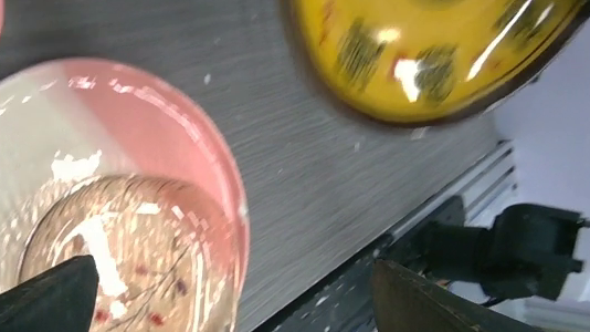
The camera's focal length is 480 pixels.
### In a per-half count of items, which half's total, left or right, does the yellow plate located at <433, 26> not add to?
left

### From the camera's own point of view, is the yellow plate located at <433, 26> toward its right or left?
right

